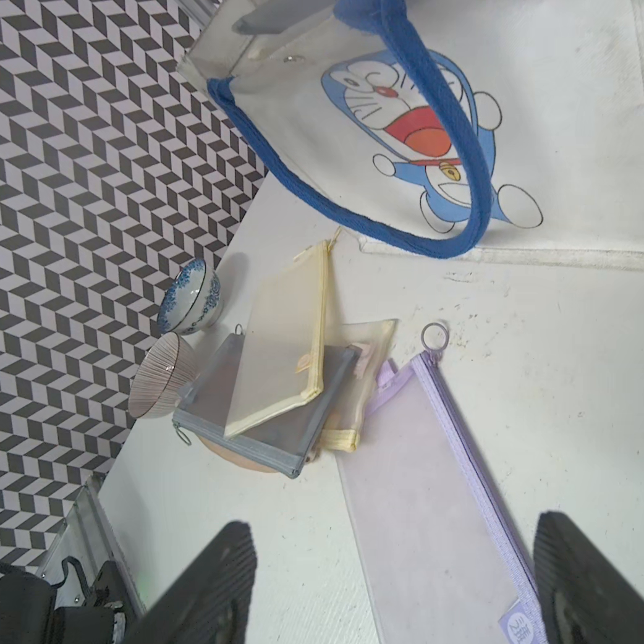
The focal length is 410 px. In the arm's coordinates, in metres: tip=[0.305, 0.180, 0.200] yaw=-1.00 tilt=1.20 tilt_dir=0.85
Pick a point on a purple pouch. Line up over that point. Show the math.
Purple pouch: pixel (424, 497)
Spot straight below the gripper: (587, 602)
Gap right in the picture ≈ -0.091 m
Gap up in the picture ≈ 0.062 m
Picture right, in the arm's axes = (cos(yaw), sin(yaw)) = (cos(-1.00), sin(-1.00)) = (0.540, -0.841)
Picture up, in the arm's axes = (-sin(yaw), cos(yaw)) = (0.841, 0.540)
Move = gap right · picture right + gap up · picture up = -0.091 · (0.540, -0.841) + 0.062 · (0.841, 0.540) = (0.003, 0.110) m
Goal = tip + move = (0.305, 0.180) + (0.003, 0.110) = (0.308, 0.290) m
Distance to move = √(0.003² + 0.110²) = 0.110 m
Lined up already (within 0.02 m)? 0.110 ≥ 0.02, so no
